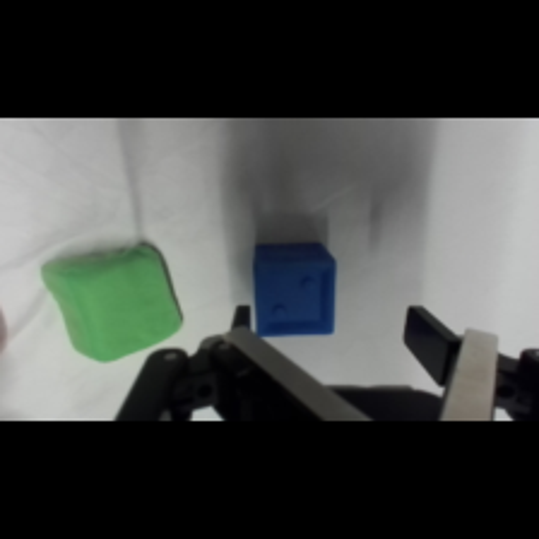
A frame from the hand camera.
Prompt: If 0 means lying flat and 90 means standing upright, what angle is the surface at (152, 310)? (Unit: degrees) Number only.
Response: 41

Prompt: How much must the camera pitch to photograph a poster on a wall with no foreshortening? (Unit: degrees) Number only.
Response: 75

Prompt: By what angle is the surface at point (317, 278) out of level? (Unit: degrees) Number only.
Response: 1

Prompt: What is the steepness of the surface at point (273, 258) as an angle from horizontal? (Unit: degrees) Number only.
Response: 86

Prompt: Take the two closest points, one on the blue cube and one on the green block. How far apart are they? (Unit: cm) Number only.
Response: 6.9

